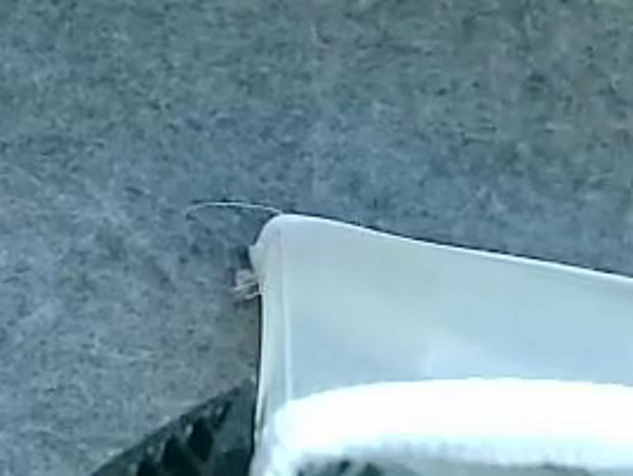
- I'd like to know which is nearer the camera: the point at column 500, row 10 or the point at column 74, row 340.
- The point at column 74, row 340 is nearer the lens.
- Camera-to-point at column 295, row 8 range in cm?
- 32.0 cm from the camera.
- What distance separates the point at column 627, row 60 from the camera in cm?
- It's about 33.3 cm away.
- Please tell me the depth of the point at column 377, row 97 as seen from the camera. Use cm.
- I'd say 31.7 cm.
